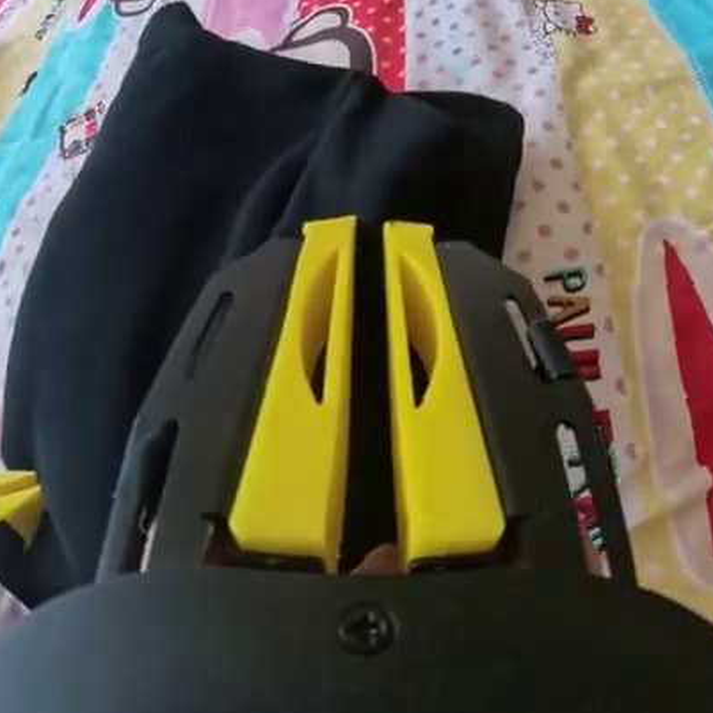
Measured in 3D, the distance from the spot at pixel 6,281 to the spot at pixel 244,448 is 31.8 cm.
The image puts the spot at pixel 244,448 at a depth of 7.3 cm.
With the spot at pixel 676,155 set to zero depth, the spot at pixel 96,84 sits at 13.6 cm.
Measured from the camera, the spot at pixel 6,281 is 29.2 cm away.
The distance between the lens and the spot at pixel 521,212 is 22.9 cm.
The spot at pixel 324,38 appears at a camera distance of 31.5 cm.
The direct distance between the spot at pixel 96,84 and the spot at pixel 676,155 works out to 45.9 cm.
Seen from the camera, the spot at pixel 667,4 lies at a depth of 26.6 cm.
